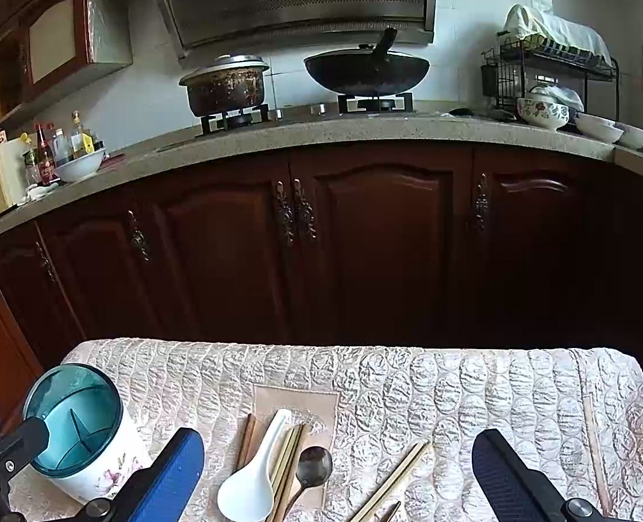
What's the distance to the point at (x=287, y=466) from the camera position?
It's about 313 millimetres away.
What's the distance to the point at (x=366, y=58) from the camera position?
It's about 755 millimetres away.
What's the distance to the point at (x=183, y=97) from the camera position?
It's about 1206 millimetres away.
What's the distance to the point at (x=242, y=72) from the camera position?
It's about 841 millimetres away.
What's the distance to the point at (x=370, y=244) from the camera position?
It's about 826 millimetres away.
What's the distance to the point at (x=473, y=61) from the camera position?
It's about 1080 millimetres away.
